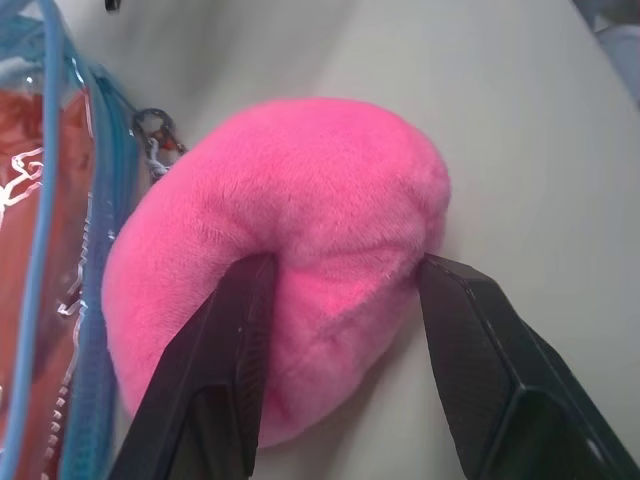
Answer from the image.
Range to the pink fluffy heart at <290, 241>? 3.7 in
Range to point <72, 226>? 4.9 in
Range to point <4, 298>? 4.6 in
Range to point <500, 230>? 4.3 in
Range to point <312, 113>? 3.9 in
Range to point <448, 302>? 3.3 in
